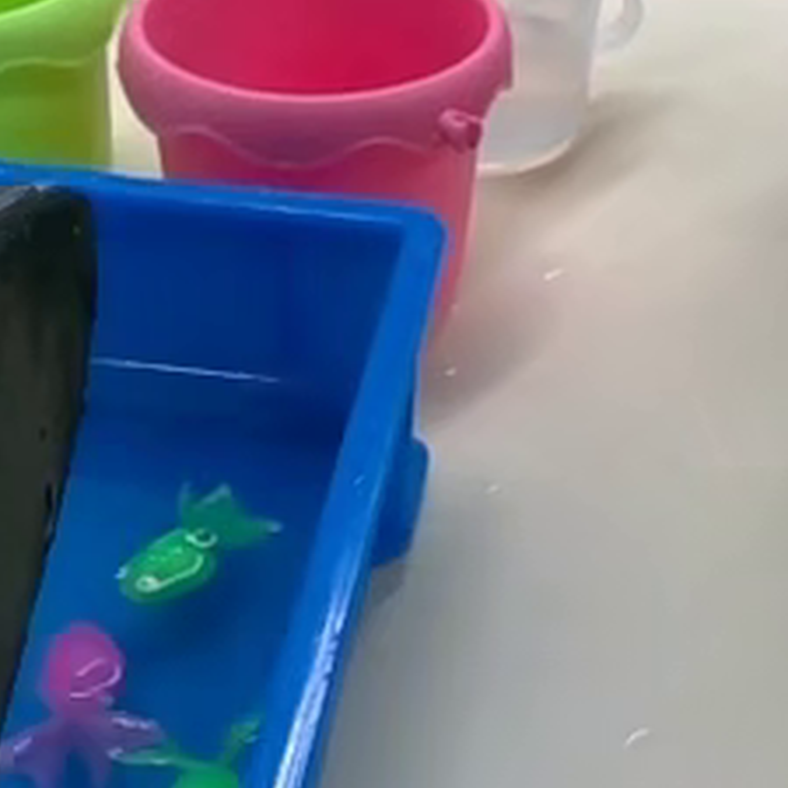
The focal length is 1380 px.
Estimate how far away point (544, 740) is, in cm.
30.4
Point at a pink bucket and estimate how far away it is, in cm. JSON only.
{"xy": [302, 68], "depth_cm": 44.4}
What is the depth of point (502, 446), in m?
0.385
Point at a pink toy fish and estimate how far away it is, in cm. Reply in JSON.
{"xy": [85, 663], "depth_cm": 29.3}
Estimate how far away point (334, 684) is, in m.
0.226
